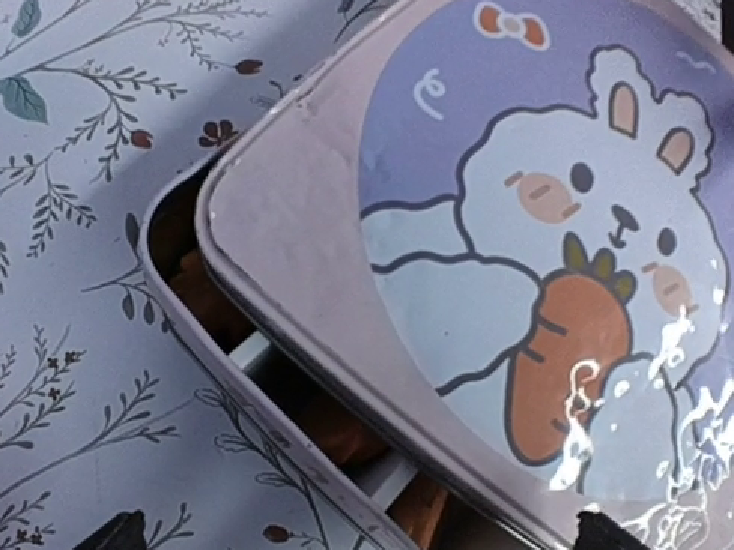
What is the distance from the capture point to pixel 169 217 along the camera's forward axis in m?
0.117

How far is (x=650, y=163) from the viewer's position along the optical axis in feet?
0.446

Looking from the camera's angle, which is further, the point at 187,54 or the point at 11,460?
the point at 187,54

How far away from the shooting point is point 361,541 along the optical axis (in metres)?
0.154

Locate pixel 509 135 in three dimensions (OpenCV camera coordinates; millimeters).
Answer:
(38, -37, 130)

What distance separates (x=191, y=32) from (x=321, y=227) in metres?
0.149

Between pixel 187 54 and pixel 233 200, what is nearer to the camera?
pixel 233 200

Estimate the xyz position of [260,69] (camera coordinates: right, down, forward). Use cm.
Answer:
(-4.5, -8.8, 20.5)

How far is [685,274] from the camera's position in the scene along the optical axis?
0.128 metres

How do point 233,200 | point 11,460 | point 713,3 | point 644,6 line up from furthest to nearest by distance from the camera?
point 713,3
point 644,6
point 11,460
point 233,200

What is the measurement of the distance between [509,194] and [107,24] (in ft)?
0.633

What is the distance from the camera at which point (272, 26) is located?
0.707 ft

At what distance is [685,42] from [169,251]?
18.8 centimetres

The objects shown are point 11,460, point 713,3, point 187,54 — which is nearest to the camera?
point 11,460

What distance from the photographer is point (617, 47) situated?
146 millimetres

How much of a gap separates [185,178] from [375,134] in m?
0.048

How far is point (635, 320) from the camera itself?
0.398 feet

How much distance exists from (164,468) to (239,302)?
0.242ft

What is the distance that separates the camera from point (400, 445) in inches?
4.37

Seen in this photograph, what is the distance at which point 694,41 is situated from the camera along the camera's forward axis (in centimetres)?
15.3

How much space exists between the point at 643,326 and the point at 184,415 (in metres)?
0.139

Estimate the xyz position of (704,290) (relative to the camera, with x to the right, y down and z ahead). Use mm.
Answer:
(99, 4, 128)
